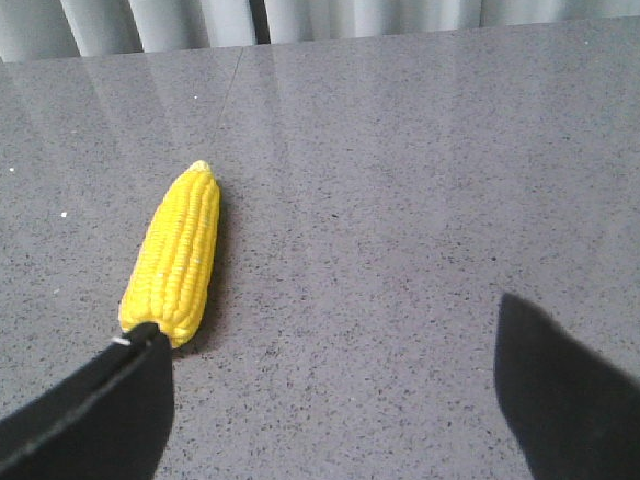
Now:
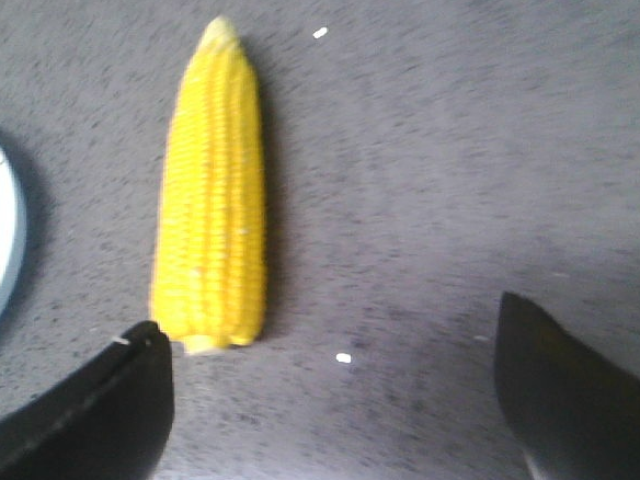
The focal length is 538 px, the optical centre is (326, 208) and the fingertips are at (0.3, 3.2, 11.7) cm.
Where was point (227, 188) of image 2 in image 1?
[192, 236]
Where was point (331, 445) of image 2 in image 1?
[239, 418]
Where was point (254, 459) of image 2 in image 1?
[176, 432]
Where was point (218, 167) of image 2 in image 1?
[187, 224]
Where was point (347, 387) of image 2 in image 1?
[257, 379]
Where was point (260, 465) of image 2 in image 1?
[180, 435]
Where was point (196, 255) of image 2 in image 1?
[163, 266]
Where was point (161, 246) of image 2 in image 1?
[137, 268]
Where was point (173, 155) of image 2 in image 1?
[156, 220]
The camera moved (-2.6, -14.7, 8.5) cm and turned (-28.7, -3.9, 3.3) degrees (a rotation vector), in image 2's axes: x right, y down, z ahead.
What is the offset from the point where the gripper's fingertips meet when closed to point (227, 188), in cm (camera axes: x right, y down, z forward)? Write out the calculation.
In image 1: (192, 236)
Lens distortion: small
Corrected for the turn = (192, 236) rotated by (28.7, 3.9, -3.3) degrees = (213, -41)
Disparity in y = -41 - 188 = -229 px
Pixels from centre = -41 - 208 = -249 px
Depth = (focal length × move down - pixels from centre × move ahead) / disparity = (538 × (-14.7) - (-249) × 8.5) / (-229) = (-7908.6 - (-2116.5)) / (-229) = -5792.1 / (-229) = 25.3 cm
Right of the camera = (x - centre x) × depth / focal length = (227 - 326) × 25.3 / 538 = -4.7 cm
Down from the camera = (y - centre y) × depth / focal length = (188 - 208) × 25.3 / 538 = -0.9 cm
Offset = (right, down, depth) - fingertips = (-4.7, -0.9, 25.3) - (0.3, 3.2, 11.7) = (-5.0, -4.1, 13.6) cm
Between the fingers? no
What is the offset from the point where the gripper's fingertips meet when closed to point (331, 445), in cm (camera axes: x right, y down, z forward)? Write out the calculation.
In image 1: (239, 418)
Lens distortion: small
Corrected for the turn = (239, 418) rotated by (28.7, 3.9, -3.3) degrees = (285, 141)
Disparity in y = 141 - 445 = -304 px
Pixels from centre = 141 - 208 = -67 px
Depth = (focal length × move down - pixels from centre × move ahead) / disparity = (538 × (-14.7) - (-67) × 8.5) / (-304) = (-7908.6 - (-569.5)) / (-304) = -7339.1 / (-304) = 24.1 cm
Right of the camera = (x - centre x) × depth / focal length = (331 - 326) × 24.1 / 538 = 0.2 cm
Down from the camera = (y - centre y) × depth / focal length = (445 - 208) × 24.1 / 538 = 10.6 cm
Offset = (right, down, depth) - fingertips = (0.2, 10.6, 24.1) - (0.3, 3.2, 11.7) = (-0.1, 7.4, 12.4) cm
Between the fingers? no
